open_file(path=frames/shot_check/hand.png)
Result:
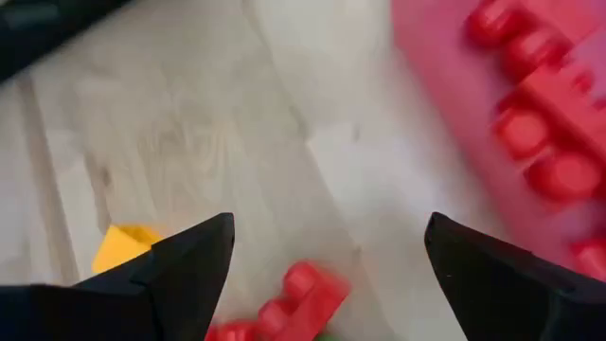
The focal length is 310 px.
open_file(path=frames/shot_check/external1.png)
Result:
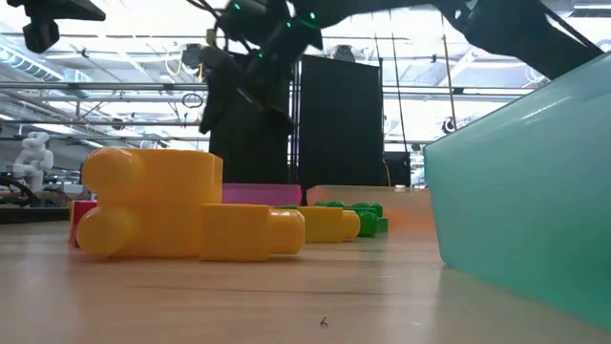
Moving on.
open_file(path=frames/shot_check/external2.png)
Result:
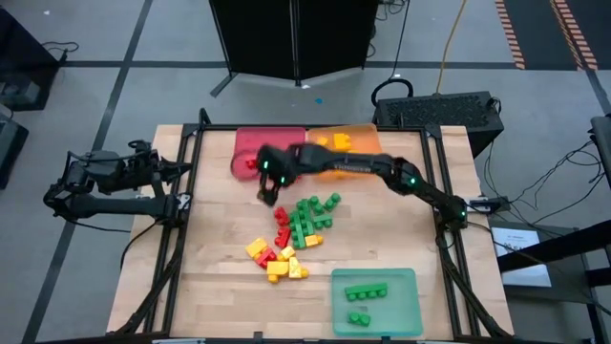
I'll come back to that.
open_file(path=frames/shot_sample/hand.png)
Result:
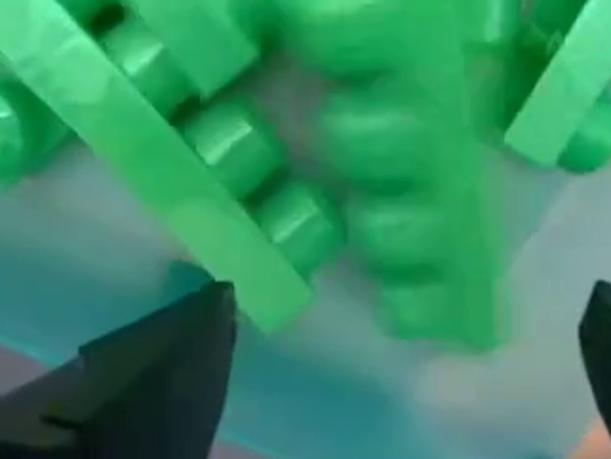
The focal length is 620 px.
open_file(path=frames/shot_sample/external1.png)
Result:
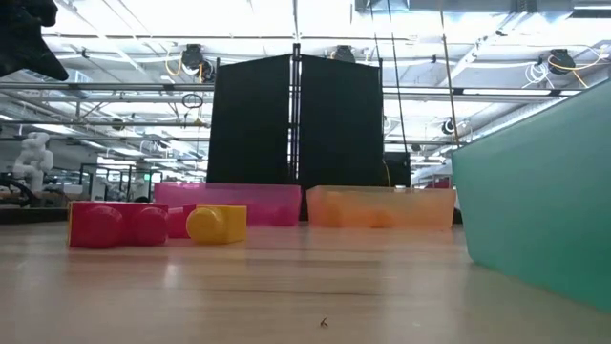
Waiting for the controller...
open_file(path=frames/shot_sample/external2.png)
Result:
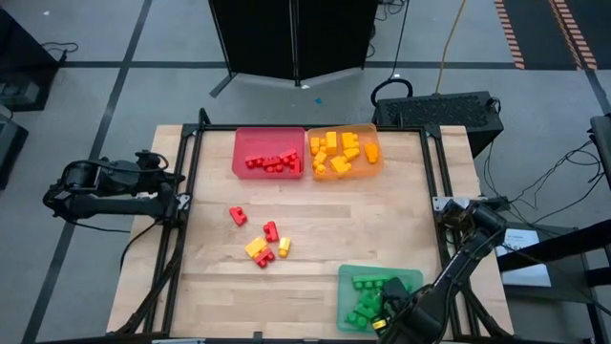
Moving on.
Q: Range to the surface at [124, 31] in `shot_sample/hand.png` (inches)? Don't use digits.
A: six inches
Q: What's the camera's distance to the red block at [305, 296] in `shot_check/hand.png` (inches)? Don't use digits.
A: eight inches
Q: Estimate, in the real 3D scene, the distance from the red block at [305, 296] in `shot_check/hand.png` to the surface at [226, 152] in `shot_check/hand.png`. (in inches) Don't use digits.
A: five inches
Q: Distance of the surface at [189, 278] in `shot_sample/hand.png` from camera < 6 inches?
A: no
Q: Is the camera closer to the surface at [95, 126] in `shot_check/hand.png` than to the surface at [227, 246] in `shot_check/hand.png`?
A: no
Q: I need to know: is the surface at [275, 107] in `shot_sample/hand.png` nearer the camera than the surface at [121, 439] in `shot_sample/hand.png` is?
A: no
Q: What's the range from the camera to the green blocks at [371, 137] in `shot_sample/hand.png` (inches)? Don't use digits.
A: six inches
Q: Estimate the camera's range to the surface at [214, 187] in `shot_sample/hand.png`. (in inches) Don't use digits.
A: six inches
